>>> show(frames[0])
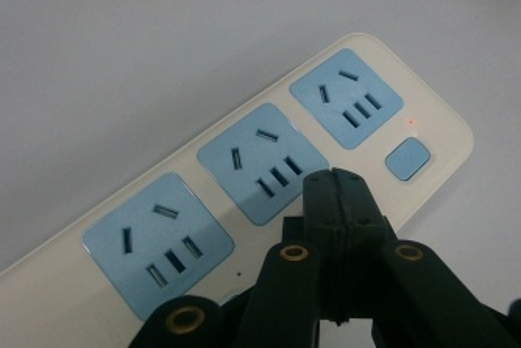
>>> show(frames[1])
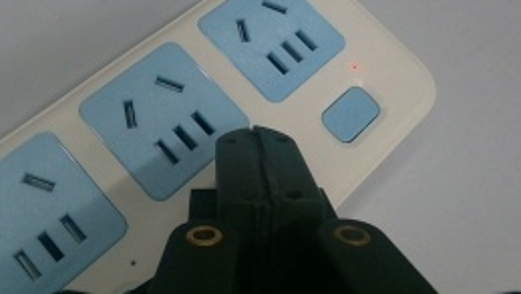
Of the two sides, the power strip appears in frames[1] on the left.
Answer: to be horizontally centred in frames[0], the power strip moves right.
